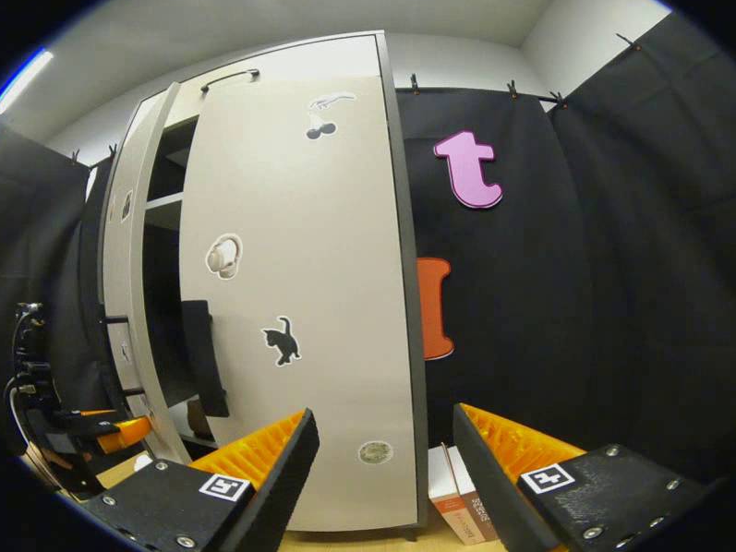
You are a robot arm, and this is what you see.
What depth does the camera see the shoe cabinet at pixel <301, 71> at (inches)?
14.9 inches
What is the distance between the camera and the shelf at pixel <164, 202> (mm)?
431 millimeters
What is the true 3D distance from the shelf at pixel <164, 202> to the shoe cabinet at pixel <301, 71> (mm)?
358 millimeters
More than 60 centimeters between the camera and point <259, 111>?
no
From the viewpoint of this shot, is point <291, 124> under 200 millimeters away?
no
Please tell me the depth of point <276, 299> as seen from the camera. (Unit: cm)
34.4 centimeters
